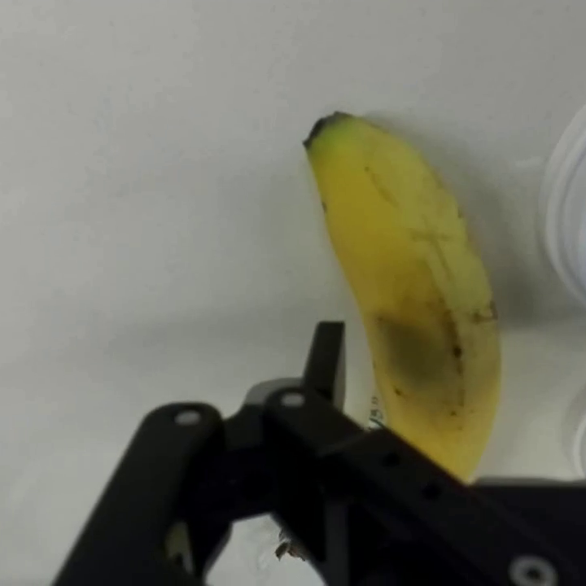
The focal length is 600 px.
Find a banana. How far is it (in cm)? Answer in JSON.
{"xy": [411, 263], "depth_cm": 15.5}
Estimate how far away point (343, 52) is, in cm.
15.3
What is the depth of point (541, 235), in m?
0.175
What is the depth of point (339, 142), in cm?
15.4
